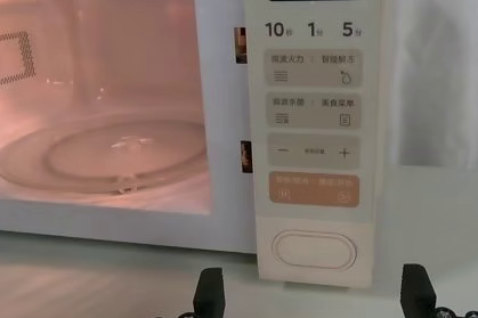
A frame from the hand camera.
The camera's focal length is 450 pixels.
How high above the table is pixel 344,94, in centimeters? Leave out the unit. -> 15.1
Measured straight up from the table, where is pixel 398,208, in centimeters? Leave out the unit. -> 0.0
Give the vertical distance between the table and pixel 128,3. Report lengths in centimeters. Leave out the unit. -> 18.2
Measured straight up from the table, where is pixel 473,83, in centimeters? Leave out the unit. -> 7.6
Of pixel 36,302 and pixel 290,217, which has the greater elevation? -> pixel 290,217
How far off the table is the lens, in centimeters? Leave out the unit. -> 22.2
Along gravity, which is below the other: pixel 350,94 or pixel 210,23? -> pixel 350,94
